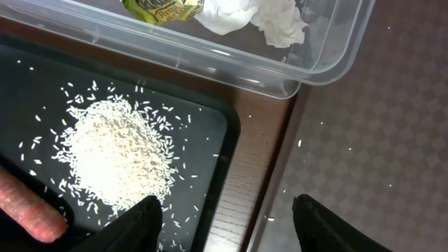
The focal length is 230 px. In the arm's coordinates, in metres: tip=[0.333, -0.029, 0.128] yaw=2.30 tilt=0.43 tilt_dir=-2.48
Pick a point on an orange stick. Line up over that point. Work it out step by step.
Orange stick: pixel (24, 211)
Going straight down, the gripper lands at: (220, 155)
Error right in the picture ≈ -0.181 m
Error up in the picture ≈ -0.050 m
Picture right, in the arm's axes = (cos(yaw), sin(yaw)) = (cos(2.30), sin(2.30)) = (-0.666, 0.746)
Picture up, in the arm's axes = (-sin(yaw), cos(yaw)) = (-0.746, -0.666)
Move = error right × picture right + error up × picture up = -0.181 × (-0.666, 0.746) + (-0.050) × (-0.746, -0.666) = (0.158, -0.102) m
Goal = tip + move = (0.333, -0.029) + (0.158, -0.102) = (0.491, -0.131) m
Length of the move = √(0.158² + (-0.102)²) = 0.188 m
Lined up already (within 0.02 m)? 0.188 ≥ 0.02, so no
